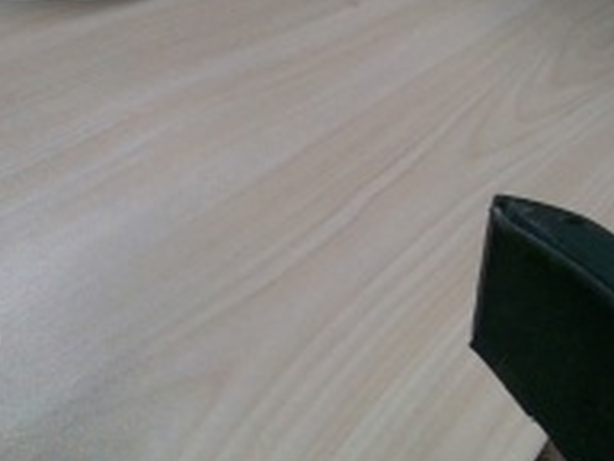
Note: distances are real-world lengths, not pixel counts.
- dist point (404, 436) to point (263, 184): 8.1 cm
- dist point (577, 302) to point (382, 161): 16.5 cm
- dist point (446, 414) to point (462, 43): 17.5 cm
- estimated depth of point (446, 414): 19.9 cm
